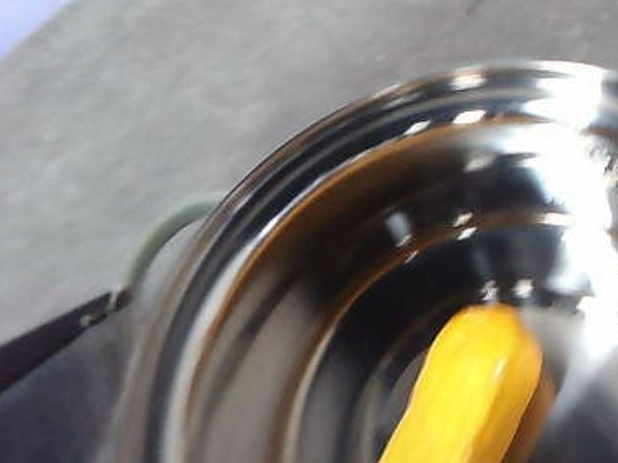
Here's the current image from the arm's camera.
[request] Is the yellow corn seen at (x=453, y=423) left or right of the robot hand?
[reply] right
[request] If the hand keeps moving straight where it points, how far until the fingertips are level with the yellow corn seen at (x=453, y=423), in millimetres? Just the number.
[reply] 104
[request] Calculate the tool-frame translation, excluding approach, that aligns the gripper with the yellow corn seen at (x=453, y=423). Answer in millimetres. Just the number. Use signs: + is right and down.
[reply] 18, 115
